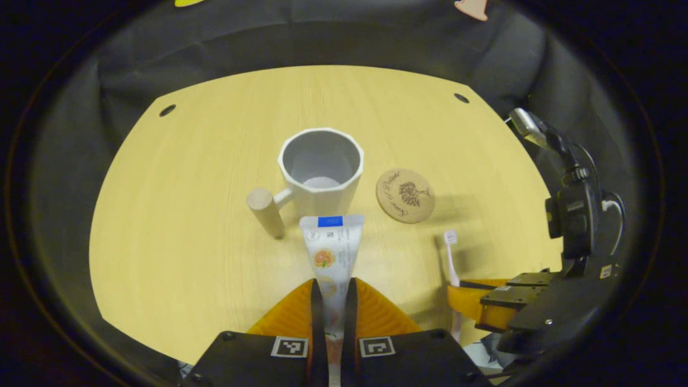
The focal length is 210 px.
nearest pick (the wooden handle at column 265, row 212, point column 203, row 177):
The wooden handle at column 265, row 212.
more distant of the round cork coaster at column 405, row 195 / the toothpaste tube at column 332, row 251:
The round cork coaster.
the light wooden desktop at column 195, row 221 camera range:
24.2cm.
